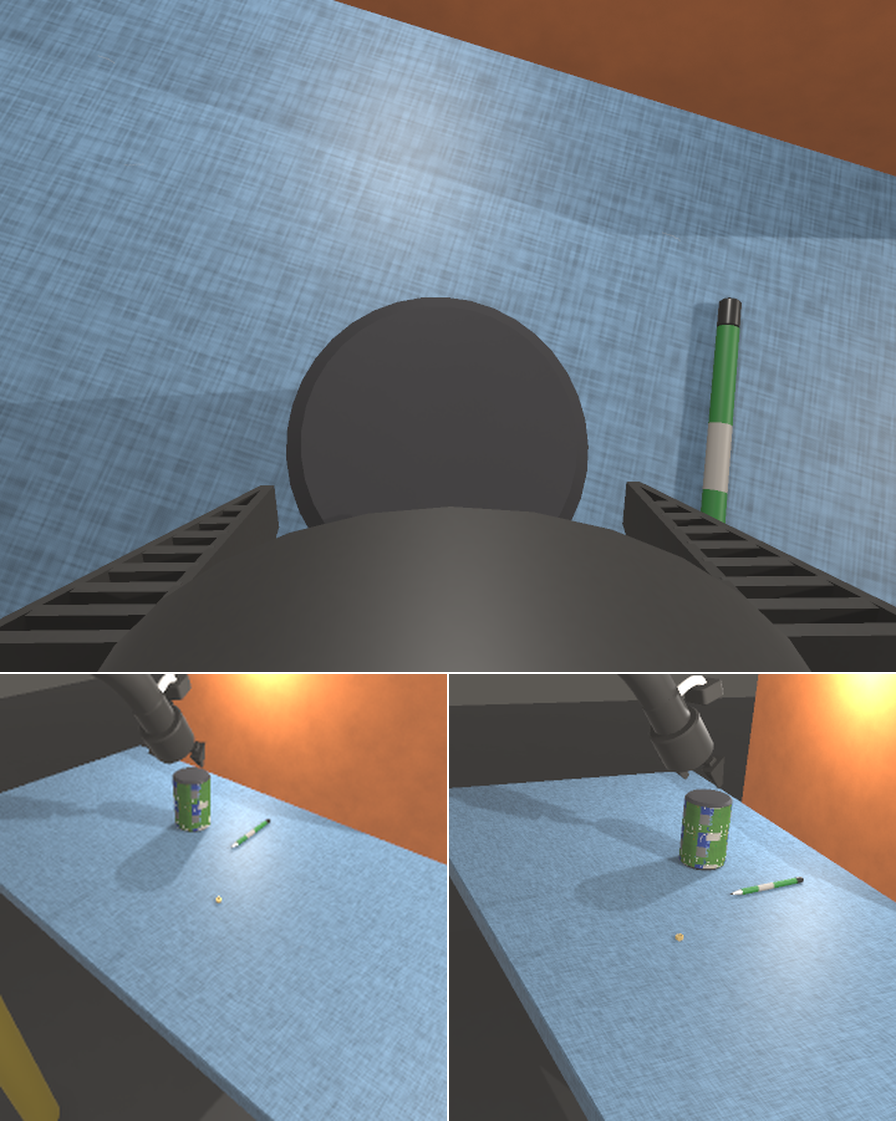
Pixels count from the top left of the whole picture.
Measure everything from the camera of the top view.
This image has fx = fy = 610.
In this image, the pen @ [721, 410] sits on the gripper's right.
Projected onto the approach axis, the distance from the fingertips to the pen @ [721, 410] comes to 5in.
